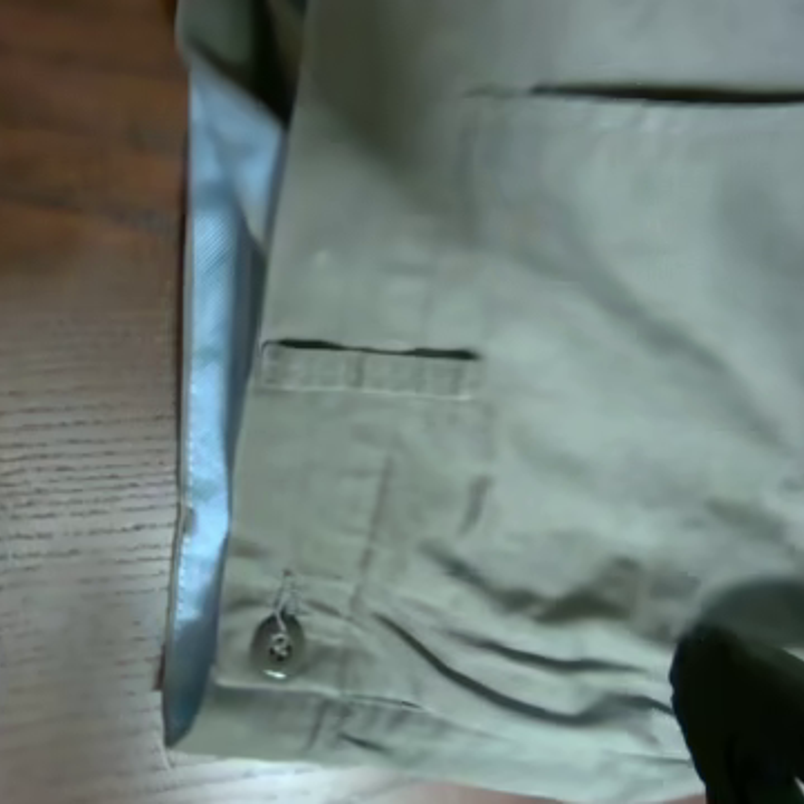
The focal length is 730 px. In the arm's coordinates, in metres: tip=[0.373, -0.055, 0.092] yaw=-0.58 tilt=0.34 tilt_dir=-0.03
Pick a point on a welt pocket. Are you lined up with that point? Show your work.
Welt pocket: pixel (374, 360)
Where the gripper would land: (218, 421)
Offset right in the picture ≈ 0.043 m
Offset up in the picture ≈ 0.015 m
Picture right, in the arm's axes = (cos(yaw), sin(yaw)) = (cos(-0.58), sin(-0.58)) = (0.836, -0.548)
Picture up, in the arm's axes = (-sin(yaw), cos(yaw)) = (0.548, 0.836)
Move = offset right × picture right + offset up × picture up = 0.043 × (0.836, -0.548) + 0.015 × (0.548, 0.836) = (0.044, -0.011) m
Target = tip + move = (0.373, -0.055) + (0.044, -0.011) = (0.417, -0.066) m
Distance to move = √(0.044² + (-0.011)²) = 0.045 m
Lined up (within 0.02 m)? 0.045 ≥ 0.02, so no
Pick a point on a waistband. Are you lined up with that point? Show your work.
Waistband: pixel (215, 403)
Where the gripper would land: (218, 421)
Offset right in the picture ≈ 0.000 m
Offset up in the picture ≈ 0.005 m
Picture right, in the arm's axes = (cos(yaw), sin(yaw)) = (cos(-0.58), sin(-0.58)) = (0.836, -0.548)
Picture up, in the arm's axes = (-sin(yaw), cos(yaw)) = (0.548, 0.836)
Move = offset right × picture right + offset up × picture up = 0.000 × (0.836, -0.548) + 0.005 × (0.548, 0.836) = (0.003, 0.004) m
Target = tip + move = (0.373, -0.055) + (0.003, 0.004) = (0.376, -0.051) m
Distance to move = √(0.003² + 0.004²) = 0.005 m
Lined up (within 0.02 m)? 0.005 < 0.02, so yes
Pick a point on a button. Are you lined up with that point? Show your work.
Button: pixel (275, 651)
Where the gripper would land: (218, 421)
Offset right in the picture ≈ 0.015 m
Offset up in the picture ≈ -0.075 m
Picture right, in the arm's axes = (cos(yaw), sin(yaw)) = (cos(-0.58), sin(-0.58)) = (0.836, -0.548)
Picture up, in the arm's axes = (-sin(yaw), cos(yaw)) = (0.548, 0.836)
Move = offset right × picture right + offset up × picture up = 0.015 × (0.836, -0.548) + (-0.075) × (0.548, 0.836) = (-0.029, -0.071) m
Target = tip + move = (0.373, -0.055) + (-0.029, -0.071) = (0.344, -0.126) m
Distance to move = √((-0.029)² + (-0.071)²) = 0.077 m
Lined up (within 0.02 m)? 0.077 ≥ 0.02, so no
